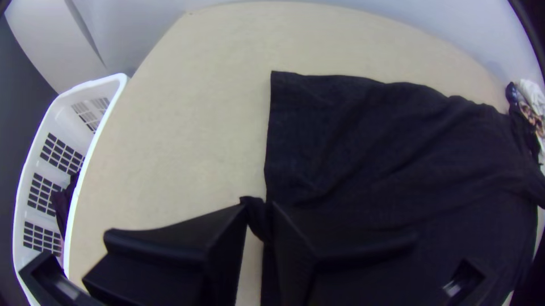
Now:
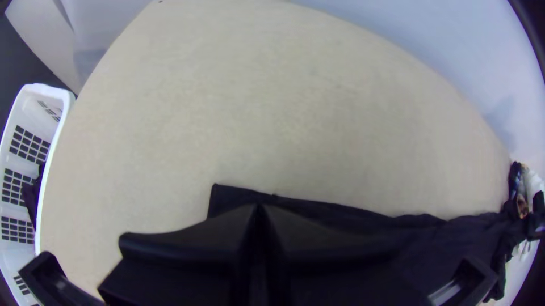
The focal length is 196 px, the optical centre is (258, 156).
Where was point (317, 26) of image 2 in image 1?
[308, 9]
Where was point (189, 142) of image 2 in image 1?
[247, 63]
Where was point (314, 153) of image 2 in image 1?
[329, 58]
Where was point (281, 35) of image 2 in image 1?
[287, 15]
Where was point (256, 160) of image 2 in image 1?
[295, 63]
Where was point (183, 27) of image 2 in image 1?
[218, 21]
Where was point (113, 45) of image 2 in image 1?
[162, 39]
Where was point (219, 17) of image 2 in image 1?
[242, 13]
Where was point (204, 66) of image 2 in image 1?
[244, 33]
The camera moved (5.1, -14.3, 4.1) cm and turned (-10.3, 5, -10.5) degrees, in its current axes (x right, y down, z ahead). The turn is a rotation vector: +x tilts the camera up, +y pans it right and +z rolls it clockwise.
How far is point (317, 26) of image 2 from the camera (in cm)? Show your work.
In image 1: (308, 9)
Lens distortion: too large to triangulate
Depth by eye ≈ 20.7 cm
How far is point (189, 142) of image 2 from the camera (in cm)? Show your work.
In image 1: (247, 63)
Lens distortion: too large to triangulate
Depth by eye ≈ 15.7 cm
